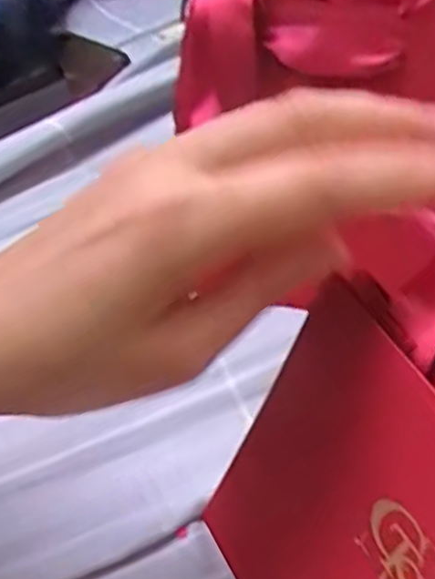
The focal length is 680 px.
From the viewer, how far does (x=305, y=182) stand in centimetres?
17.3

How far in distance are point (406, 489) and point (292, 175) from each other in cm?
9.7

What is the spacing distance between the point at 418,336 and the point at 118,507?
16.2 cm

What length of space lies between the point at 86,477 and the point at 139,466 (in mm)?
25

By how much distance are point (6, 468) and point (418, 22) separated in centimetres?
27.8

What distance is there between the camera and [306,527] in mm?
234

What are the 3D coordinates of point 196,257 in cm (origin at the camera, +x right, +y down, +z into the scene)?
(-0.5, -0.7, 17.0)

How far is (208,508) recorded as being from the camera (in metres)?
0.28

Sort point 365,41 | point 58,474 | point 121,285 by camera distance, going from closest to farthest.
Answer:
point 121,285
point 58,474
point 365,41

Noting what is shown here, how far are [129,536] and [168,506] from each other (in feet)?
0.07

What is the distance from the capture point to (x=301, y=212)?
17.7 cm

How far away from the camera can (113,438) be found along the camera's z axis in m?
0.31

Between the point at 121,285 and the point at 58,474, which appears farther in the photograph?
the point at 58,474

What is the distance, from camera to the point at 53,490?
0.971 ft

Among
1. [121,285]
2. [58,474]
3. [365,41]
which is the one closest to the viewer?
[121,285]

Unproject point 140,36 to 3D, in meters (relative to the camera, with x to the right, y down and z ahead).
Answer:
(-0.059, -0.190, 0.556)

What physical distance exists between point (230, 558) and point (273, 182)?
165 mm

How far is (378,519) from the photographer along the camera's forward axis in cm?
20.0

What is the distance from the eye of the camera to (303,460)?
9.16 inches

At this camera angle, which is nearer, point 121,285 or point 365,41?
point 121,285

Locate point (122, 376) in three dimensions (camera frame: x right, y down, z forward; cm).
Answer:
(-2.6, 2.4, 18.4)

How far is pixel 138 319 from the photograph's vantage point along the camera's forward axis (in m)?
0.18

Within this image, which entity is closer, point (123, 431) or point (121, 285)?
point (121, 285)
